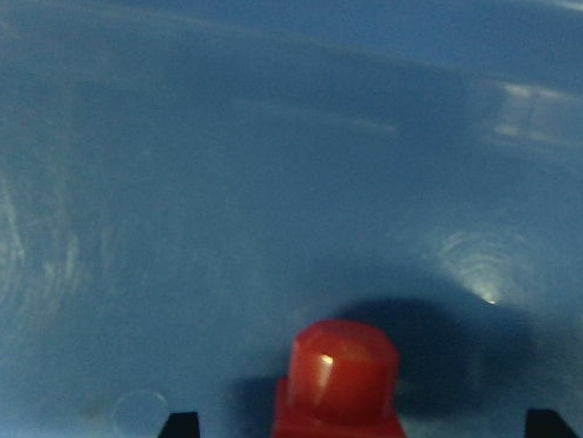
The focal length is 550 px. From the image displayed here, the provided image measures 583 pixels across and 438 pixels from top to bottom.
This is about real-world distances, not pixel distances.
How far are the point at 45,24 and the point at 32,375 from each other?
93mm

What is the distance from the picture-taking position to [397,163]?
14.9cm

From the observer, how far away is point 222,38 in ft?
0.476

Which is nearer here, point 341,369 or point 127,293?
point 341,369

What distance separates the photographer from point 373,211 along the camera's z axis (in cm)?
15.0

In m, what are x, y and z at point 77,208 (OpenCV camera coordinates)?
(-0.057, -0.003, 0.149)

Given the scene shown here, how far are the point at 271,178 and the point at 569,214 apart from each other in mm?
85

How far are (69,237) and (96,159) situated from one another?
0.073 ft

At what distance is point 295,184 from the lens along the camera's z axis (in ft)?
0.490

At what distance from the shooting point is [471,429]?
0.517 ft

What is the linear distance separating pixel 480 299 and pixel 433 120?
0.052 m

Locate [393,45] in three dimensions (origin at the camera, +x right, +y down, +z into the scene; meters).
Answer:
(0.027, -0.046, 0.144)

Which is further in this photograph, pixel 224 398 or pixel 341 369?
pixel 224 398

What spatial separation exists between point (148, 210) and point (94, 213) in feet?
0.047

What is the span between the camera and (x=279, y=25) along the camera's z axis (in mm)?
143

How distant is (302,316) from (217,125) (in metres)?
0.057

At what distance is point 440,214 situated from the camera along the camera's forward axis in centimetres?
15.1

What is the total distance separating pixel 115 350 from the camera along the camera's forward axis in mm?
153

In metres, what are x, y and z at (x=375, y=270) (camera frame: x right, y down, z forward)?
(0.023, 0.014, 0.152)

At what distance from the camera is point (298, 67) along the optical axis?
14.6 centimetres
